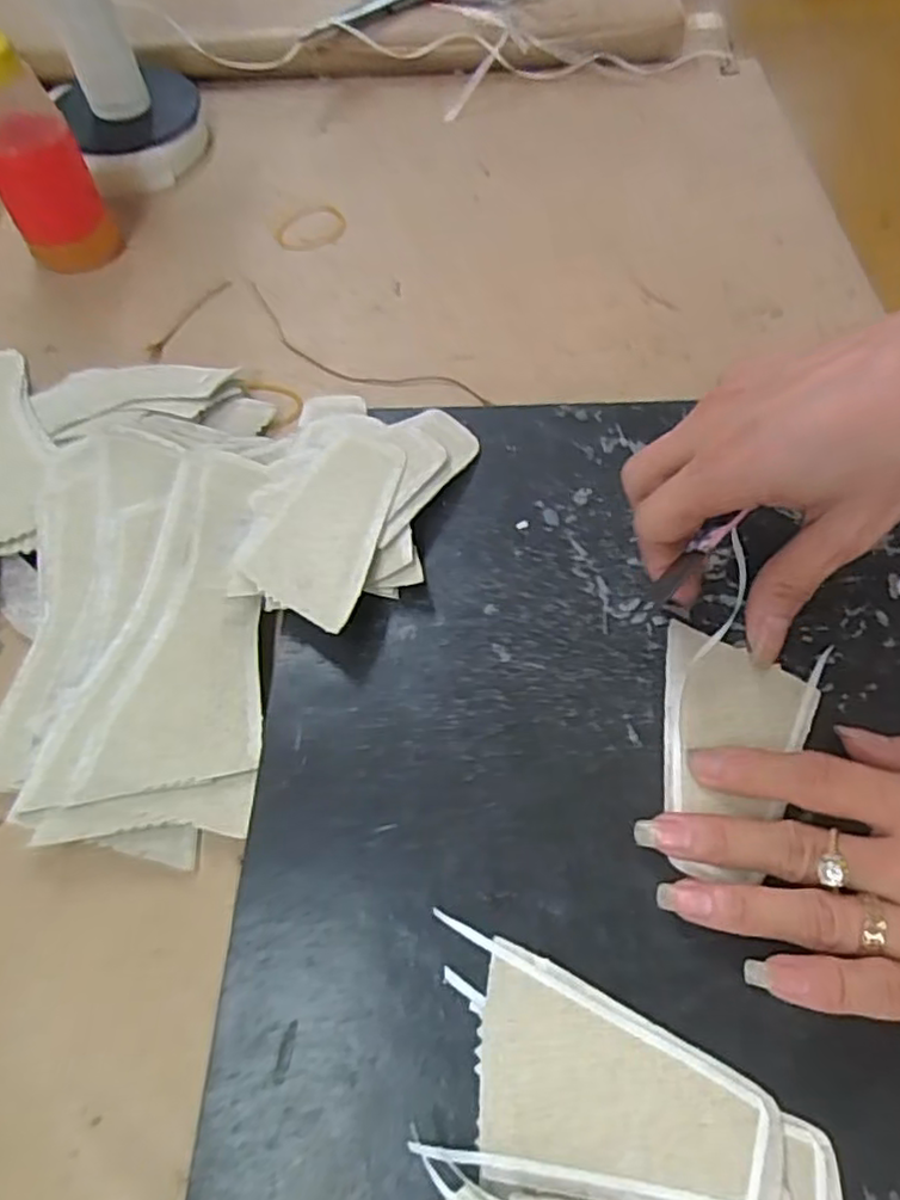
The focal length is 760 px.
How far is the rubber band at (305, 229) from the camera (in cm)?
47.5
